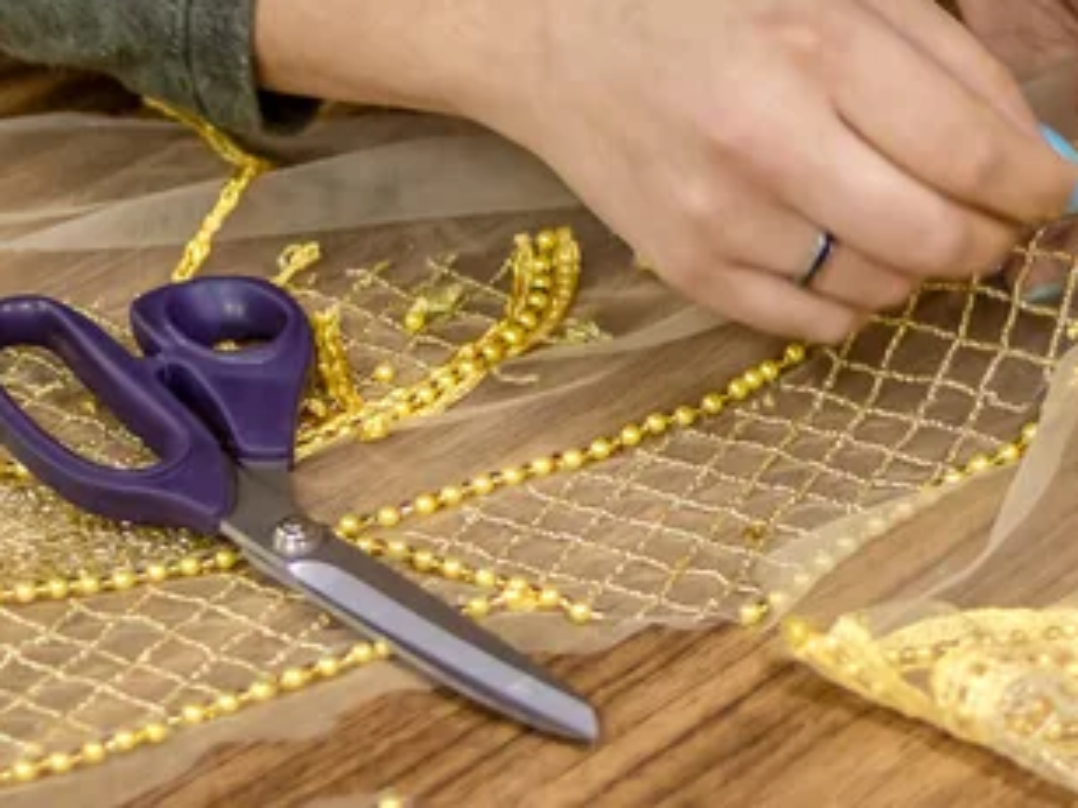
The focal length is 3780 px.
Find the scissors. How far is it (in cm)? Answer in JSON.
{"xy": [236, 466], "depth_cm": 91.6}
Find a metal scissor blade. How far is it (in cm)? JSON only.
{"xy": [400, 613], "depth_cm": 87.2}
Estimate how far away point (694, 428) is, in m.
0.959
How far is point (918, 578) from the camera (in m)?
0.904
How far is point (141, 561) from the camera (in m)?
0.909
